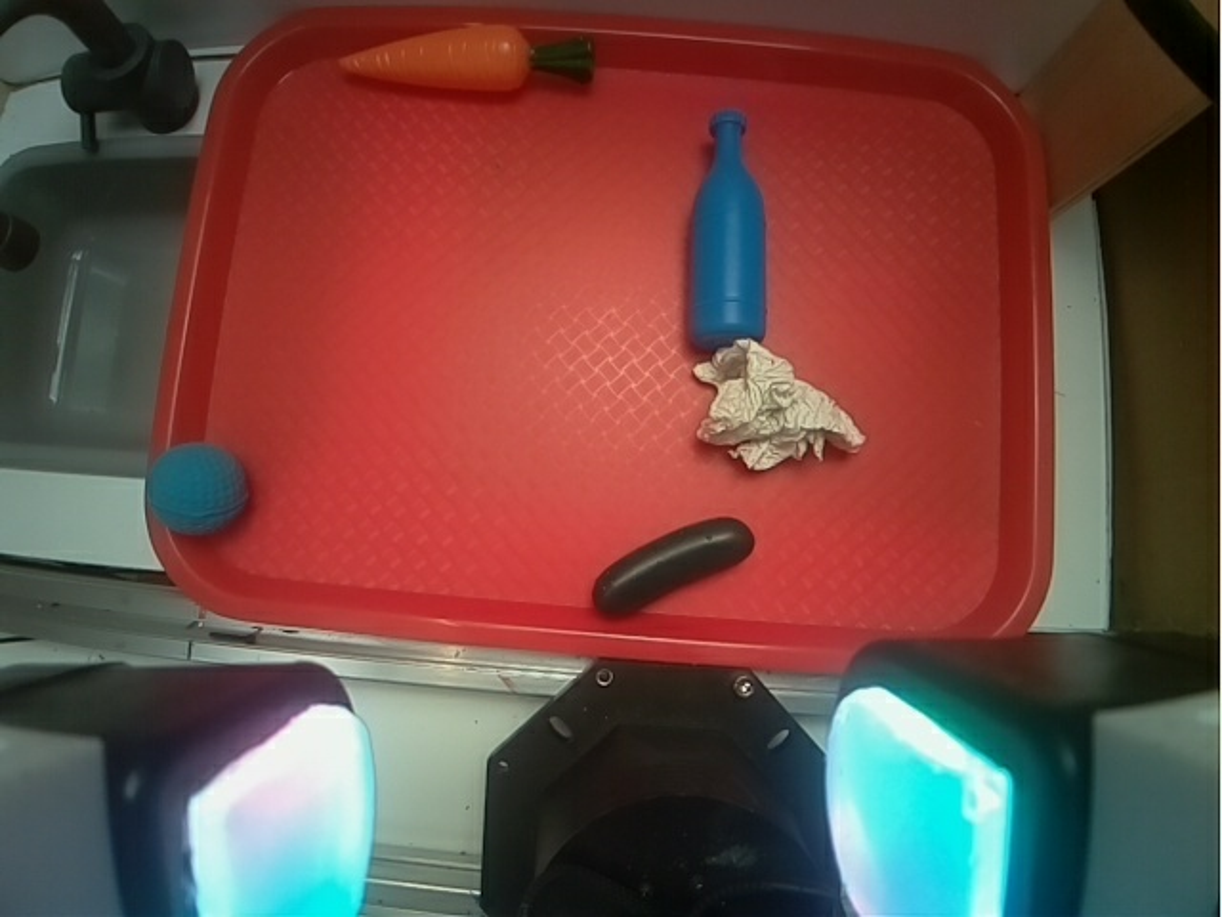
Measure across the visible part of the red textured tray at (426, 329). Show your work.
Actual span ~ 41.9 cm
Opposite edges: (177, 304), (1049, 369)
Span in the image = sqrt((1049 - 177)**2 + (369 - 304)**2) = 874 px
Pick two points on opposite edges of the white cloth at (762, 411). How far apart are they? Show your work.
Actual span ~ 6.8 cm
Opposite edges: (696, 370), (822, 449)
Span in the image = sqrt((822 - 696)**2 + (449 - 370)**2) = 149 px
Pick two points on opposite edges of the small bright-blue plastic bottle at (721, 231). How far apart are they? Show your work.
Actual span ~ 3.2 cm
Opposite edges: (694, 231), (764, 231)
Span in the image = 764 - 694 = 70 px
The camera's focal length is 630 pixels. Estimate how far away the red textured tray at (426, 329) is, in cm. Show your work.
Distance = focal length * actual span / span in the image = 630 * 41.9 / 874 = 30.2 cm
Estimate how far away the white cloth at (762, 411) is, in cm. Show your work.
Distance = focal length * actual span / span in the image = 630 * 6.8 / 149 = 28.8 cm
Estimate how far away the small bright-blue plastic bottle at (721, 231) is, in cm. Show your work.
Distance = focal length * actual span / span in the image = 630 * 3.2 / 70 = 28.8 cm
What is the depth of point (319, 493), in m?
0.298
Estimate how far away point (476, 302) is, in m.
0.306
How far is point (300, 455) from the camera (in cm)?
30.0
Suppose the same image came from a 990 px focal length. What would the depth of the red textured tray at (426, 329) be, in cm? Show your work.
Distance = focal length * actual span / span in the image = 990 * 41.9 / 874 = 47.5 cm
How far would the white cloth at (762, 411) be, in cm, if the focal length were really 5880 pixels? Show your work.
Distance = focal length * actual span / span in the image = 5880 * 6.8 / 149 = 268.3 cm
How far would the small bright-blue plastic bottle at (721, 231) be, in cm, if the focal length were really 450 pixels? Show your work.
Distance = focal length * actual span / span in the image = 450 * 3.2 / 70 = 20.6 cm
